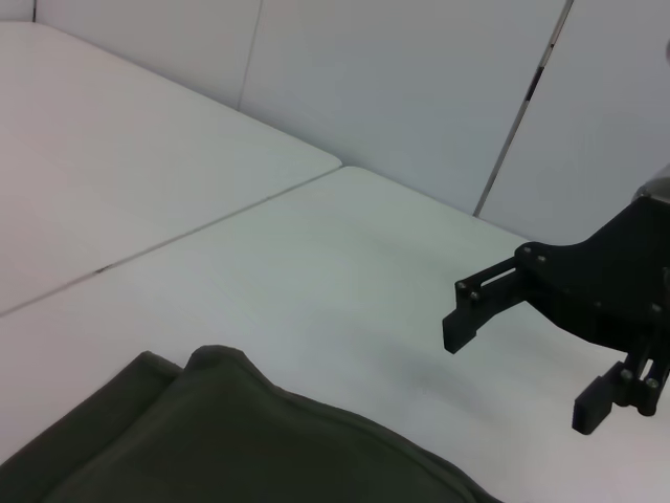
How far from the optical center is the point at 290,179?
772 mm

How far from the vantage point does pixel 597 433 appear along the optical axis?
1.613 feet

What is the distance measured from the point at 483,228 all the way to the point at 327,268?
30.1 centimetres

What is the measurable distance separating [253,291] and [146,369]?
140 mm

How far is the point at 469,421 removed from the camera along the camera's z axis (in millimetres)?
457

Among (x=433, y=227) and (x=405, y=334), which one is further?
(x=433, y=227)

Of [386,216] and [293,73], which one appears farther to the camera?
[293,73]

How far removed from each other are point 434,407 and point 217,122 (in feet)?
1.819

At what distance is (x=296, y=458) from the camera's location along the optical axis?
14.77 inches

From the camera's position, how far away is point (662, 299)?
1.040ft

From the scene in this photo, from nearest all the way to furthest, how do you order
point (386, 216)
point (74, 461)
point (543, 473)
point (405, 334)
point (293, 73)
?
1. point (74, 461)
2. point (543, 473)
3. point (405, 334)
4. point (386, 216)
5. point (293, 73)

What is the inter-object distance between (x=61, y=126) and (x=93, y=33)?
376mm

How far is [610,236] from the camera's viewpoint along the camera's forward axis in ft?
1.130

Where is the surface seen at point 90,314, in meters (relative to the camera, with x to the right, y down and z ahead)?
(-0.162, 0.040, 0.439)

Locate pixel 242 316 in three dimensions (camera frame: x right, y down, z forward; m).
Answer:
(-0.065, 0.047, 0.489)

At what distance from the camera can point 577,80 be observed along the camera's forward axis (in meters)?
0.747

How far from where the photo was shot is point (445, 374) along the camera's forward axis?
1.641ft
